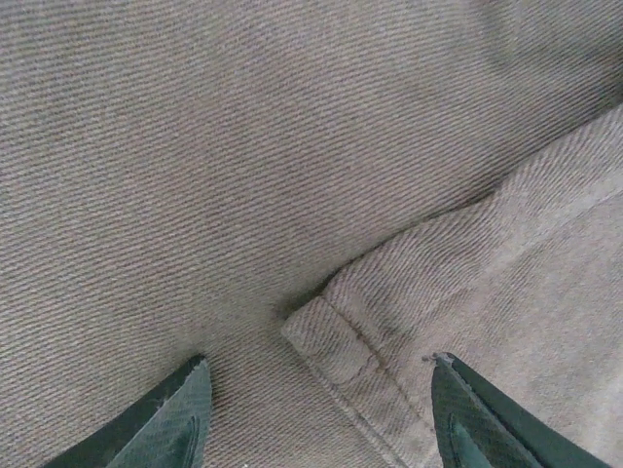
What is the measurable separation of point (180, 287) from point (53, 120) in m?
0.05

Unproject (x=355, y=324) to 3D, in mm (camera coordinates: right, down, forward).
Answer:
(11, 24, 105)

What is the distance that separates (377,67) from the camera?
0.10 m

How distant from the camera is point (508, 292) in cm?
12.9

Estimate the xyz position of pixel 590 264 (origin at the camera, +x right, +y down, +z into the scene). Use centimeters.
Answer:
(9.4, 1.0, 13.0)

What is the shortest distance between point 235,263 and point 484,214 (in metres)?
0.07

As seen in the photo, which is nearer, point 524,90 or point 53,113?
point 53,113

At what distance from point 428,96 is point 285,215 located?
2.13 inches

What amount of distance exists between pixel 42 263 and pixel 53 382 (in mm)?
29

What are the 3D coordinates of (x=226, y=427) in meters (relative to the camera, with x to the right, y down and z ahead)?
(-0.024, 0.053, 0.104)

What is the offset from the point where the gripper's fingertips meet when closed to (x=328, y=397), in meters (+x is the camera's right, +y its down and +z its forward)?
(0.002, 0.013, 0.018)

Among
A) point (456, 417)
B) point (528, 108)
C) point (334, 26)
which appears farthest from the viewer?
point (528, 108)

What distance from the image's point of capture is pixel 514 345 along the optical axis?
0.439 feet

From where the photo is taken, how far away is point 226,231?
0.319ft

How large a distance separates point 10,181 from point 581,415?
20.2cm

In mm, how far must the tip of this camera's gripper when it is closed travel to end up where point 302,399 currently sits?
20

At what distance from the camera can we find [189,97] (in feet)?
0.30

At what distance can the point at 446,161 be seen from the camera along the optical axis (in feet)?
0.37

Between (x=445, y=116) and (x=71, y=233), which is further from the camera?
(x=445, y=116)

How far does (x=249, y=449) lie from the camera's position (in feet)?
0.35

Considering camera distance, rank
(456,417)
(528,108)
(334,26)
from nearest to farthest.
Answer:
(456,417) → (334,26) → (528,108)

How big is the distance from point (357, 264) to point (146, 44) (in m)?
0.07

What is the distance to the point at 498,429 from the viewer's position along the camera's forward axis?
0.06m

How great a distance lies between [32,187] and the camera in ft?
0.27

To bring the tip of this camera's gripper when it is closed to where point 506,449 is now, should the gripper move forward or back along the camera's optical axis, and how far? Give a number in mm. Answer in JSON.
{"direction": "back", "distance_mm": 36}

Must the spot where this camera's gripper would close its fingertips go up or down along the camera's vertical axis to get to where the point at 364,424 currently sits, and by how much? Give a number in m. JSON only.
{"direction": "down", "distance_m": 0.021}

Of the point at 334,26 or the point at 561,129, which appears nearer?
the point at 334,26
